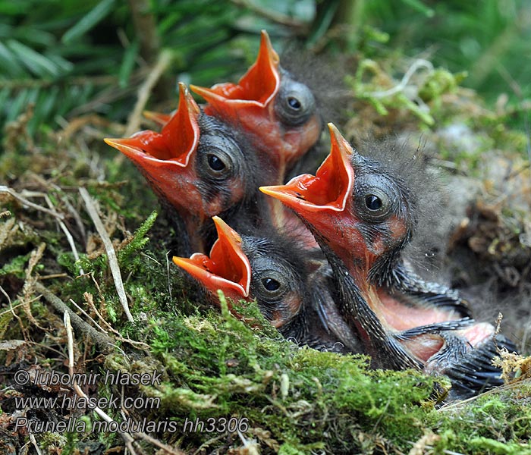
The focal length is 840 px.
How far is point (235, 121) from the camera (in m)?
0.145
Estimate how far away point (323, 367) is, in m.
0.121
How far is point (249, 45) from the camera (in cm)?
19.0
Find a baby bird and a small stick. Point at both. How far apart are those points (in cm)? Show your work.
Baby bird: pixel (379, 274), depth ~ 14.0 cm
Small stick: pixel (79, 390), depth ~ 11.9 cm
Offset across the image ~ 4.8 cm
Depth offset = 14.0 - 11.9 = 2.1 cm
Total distance = sqrt(offset across the image**2 + depth offset**2) = sqrt(4.8**2 + 2.1**2) = 5.2 cm
